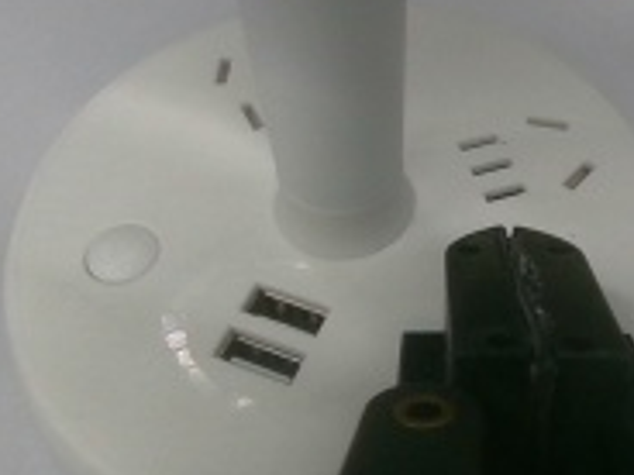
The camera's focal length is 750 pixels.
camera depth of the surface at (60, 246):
134 millimeters.
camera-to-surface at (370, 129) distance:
107 millimeters.
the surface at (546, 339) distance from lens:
73 millimeters.
